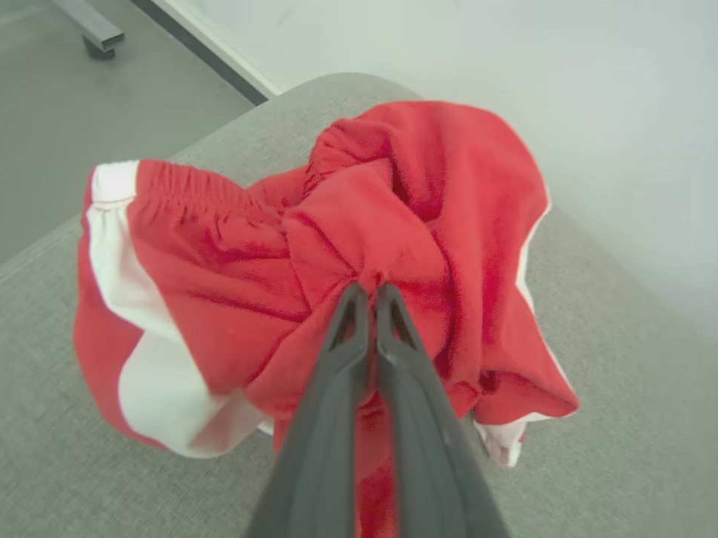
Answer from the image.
(1) What's the camera's distance to the metal leg at <95, 33>? Measure in cm. Roughly is fine.
Solution: 57
(2) Guess how far the point at <516, 59> is from the lens. Measure in cm. Roughly is fine.
Solution: 38
(3) 100 cm: is the point at <313, 69> farther than that from the camera?
Solution: No.
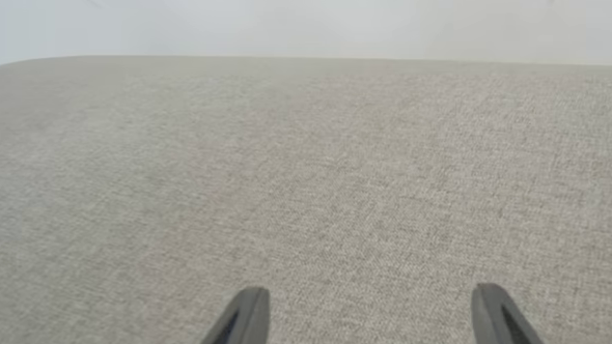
(4) What's the camera's distance to the point at <75, 78>? Measure in cm. Roughly is fine.
Solution: 40
(5) Guess how far the point at <373, 29> is from the lens. Measure in cm. Roughly is fine.
Solution: 55
(6) 14 cm: is the point at <271, 92> farther than that from the camera?
Solution: Yes.
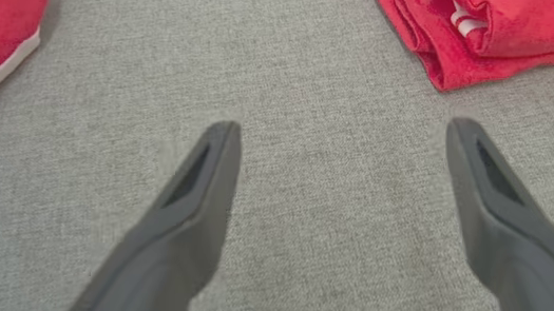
(7) What's the camera's distance to the point at <75, 254>? Measure in cm. Roughly is fine.
Solution: 19
(8) Guess how far the point at <272, 297> is from the lens. Measure in cm. Roughly is fine.
Solution: 17
(9) 50 cm: is the point at <82, 42> farther than that from the camera?
Solution: No.
